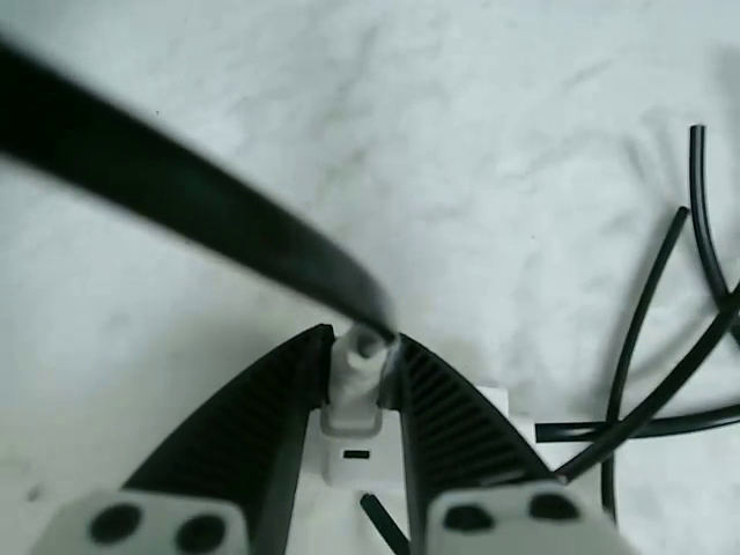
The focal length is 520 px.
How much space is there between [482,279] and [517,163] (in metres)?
0.044

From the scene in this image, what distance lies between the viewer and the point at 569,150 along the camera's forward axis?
181mm

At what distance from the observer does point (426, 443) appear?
0.096 m

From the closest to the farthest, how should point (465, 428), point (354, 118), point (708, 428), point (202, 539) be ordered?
point (202, 539) < point (465, 428) < point (708, 428) < point (354, 118)

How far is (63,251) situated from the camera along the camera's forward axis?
0.171 m

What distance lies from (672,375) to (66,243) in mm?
195

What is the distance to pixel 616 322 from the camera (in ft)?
0.540

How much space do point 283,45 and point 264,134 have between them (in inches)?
1.47

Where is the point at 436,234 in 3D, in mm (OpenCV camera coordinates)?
(19, -15, 173)

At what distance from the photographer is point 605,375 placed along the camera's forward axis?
0.525 ft

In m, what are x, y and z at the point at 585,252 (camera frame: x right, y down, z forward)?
(0.067, -0.008, 0.171)

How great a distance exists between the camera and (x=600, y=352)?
16.2 cm

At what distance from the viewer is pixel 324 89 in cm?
18.8

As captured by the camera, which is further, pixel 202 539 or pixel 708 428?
pixel 708 428

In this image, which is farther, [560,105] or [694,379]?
[560,105]

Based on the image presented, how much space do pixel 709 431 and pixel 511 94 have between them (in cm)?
12.7

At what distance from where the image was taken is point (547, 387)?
159 millimetres

